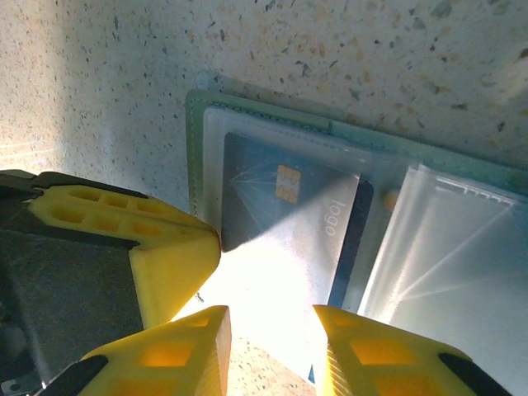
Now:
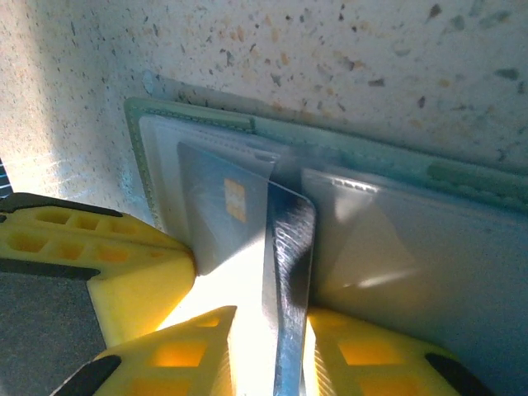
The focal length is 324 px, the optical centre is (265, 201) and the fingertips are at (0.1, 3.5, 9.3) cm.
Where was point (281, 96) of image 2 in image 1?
[358, 110]
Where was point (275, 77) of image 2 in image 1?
[354, 92]
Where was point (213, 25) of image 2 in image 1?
[292, 38]
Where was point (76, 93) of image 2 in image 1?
[106, 85]
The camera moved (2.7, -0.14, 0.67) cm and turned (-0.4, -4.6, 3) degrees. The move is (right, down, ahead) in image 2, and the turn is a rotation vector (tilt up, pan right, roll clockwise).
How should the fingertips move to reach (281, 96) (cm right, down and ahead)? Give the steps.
Same point in image 1: (358, 110)
Lens distortion: small
With the camera's turn undone = (358, 110) rotated by (0.4, 4.6, -3) degrees = (382, 100)
Disparity in x = 382 - 281 = 101 px
Pixels from centre = 382 - 265 = 117 px
Depth = (focal length · move right - pixels from centre · move ahead) / disparity = (324 · 2.7 - 117 · 0.67) / 101 = (874.8 - 78.39) / 101 = 796.41 / 101 = 7.9 cm
Right of the camera = (x - centre x) · depth / focal length = (281 - 265) · 7.9 / 324 = 0.4 cm
Down from the camera = (y - centre y) · depth / focal length = (96 - 201) · 7.9 / 324 = -2.6 cm
Offset = (right, down, depth) - fingertips = (0.4, -2.6, 7.9) - (0.1, 3.5, 9.3) = (0.3, -6.1, -1.4) cm
If I closed now, would that point be between the fingertips? no
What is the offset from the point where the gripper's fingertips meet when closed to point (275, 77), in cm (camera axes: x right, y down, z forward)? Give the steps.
Same point in image 1: (354, 92)
Lens distortion: small
With the camera's turn undone = (354, 92) rotated by (0.4, 4.6, -3) degrees = (377, 81)
Disparity in x = 377 - 275 = 102 px
Pixels from centre = 377 - 265 = 112 px
Depth = (focal length · move right - pixels from centre · move ahead) / disparity = (324 · 2.7 - 112 · 0.67) / 102 = (874.8 - 75.04) / 102 = 799.76 / 102 = 7.8 cm
Right of the camera = (x - centre x) · depth / focal length = (275 - 265) · 7.8 / 324 = 0.2 cm
Down from the camera = (y - centre y) · depth / focal length = (77 - 201) · 7.8 / 324 = -3.0 cm
Offset = (right, down, depth) - fingertips = (0.2, -3.0, 7.8) - (0.1, 3.5, 9.3) = (0.1, -6.5, -1.5) cm
If I closed now, would that point be between the fingertips? no
